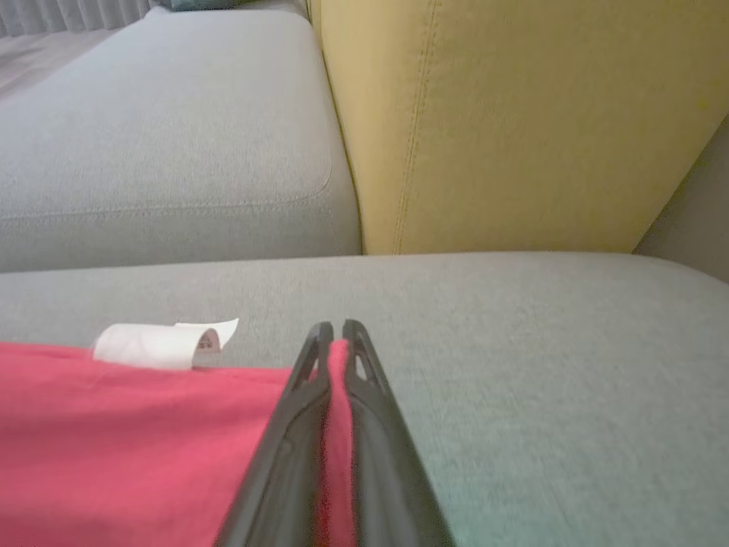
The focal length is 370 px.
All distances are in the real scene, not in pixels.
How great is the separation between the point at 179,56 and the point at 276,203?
50.8 cm

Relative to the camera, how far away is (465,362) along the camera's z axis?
20.4 centimetres

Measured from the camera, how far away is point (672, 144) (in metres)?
0.349

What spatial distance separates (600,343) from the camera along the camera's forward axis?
22.7 centimetres

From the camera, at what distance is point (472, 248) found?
393 mm

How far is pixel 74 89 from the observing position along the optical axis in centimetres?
55.4

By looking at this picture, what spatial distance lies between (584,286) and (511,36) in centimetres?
18.1

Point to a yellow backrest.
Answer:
(529, 114)

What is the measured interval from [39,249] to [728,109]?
66.6 cm

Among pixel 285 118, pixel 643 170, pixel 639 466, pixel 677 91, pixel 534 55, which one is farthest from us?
pixel 285 118

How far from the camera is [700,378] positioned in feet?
0.698

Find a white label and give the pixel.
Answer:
(161, 343)

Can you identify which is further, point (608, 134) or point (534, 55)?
point (608, 134)

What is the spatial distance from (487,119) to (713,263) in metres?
0.272

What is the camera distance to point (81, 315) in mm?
213

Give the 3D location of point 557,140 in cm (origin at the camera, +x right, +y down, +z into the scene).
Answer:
(15.8, -10.9, 32.8)

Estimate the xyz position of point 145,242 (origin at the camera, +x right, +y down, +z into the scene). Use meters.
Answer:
(-0.233, -0.033, 0.383)

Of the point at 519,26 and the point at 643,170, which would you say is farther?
the point at 643,170

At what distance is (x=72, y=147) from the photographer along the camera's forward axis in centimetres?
41.6
